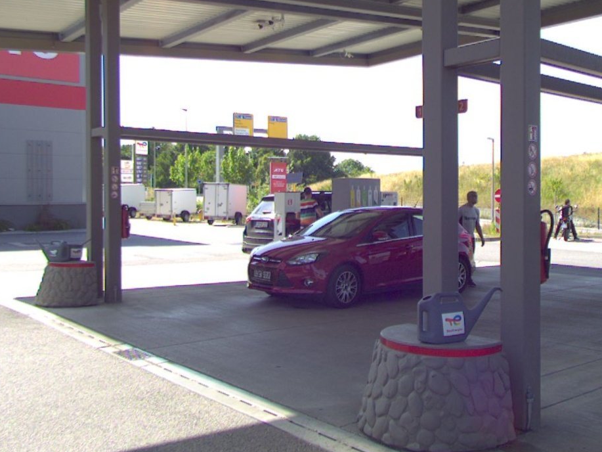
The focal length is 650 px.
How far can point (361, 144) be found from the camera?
1283cm

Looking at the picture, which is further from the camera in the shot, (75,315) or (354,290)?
(354,290)

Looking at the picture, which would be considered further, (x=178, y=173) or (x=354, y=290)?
(x=178, y=173)

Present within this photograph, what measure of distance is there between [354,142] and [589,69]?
7.99 m

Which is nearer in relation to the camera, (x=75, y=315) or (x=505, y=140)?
(x=505, y=140)

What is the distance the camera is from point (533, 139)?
423cm

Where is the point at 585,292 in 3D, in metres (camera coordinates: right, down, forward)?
(4.93, 1.11, 11.12)

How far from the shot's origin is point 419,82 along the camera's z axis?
4.78 metres

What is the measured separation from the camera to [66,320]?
8682 millimetres

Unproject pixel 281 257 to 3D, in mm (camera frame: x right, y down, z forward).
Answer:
(-262, 438, 9418)

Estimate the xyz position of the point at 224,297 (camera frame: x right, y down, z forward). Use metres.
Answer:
(-1.18, 1.07, 10.34)

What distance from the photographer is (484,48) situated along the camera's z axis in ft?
14.6

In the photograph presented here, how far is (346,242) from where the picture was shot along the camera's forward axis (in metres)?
9.55

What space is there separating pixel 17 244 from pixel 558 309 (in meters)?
17.9

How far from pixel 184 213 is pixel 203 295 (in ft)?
107

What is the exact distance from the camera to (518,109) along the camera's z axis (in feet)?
13.8

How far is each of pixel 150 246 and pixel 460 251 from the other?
17.7m

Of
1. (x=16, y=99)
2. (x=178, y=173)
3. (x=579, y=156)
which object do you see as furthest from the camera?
(x=579, y=156)

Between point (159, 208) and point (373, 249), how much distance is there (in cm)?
3408

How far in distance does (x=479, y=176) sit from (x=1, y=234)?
159 feet

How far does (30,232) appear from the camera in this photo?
2754cm

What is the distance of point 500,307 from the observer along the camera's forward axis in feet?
31.5

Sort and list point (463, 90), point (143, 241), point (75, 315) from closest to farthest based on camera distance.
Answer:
point (463, 90) < point (75, 315) < point (143, 241)
